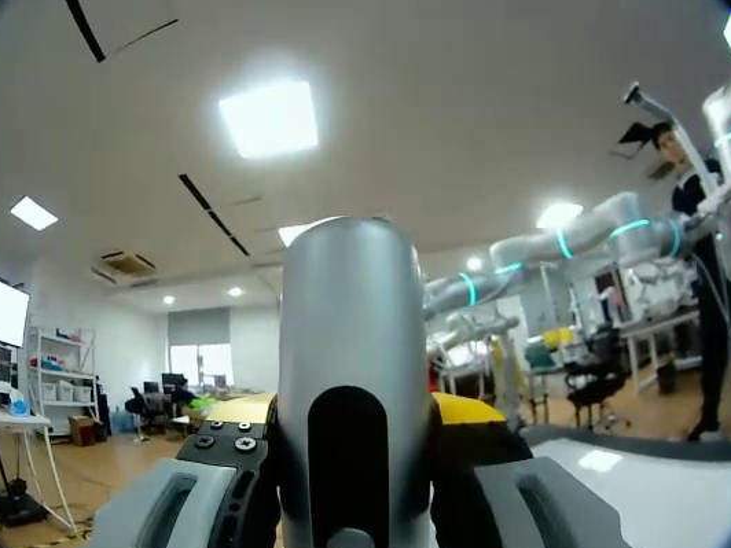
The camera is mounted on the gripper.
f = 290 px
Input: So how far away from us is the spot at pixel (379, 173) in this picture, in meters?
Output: 2.522 m
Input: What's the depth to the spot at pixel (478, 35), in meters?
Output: 1.226 m
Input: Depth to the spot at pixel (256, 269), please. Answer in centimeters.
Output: 398.2 cm
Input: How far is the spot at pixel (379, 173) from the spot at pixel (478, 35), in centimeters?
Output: 151.9 cm
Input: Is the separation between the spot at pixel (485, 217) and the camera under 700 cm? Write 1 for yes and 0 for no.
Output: 1
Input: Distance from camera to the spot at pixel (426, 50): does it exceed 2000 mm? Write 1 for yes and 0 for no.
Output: 0
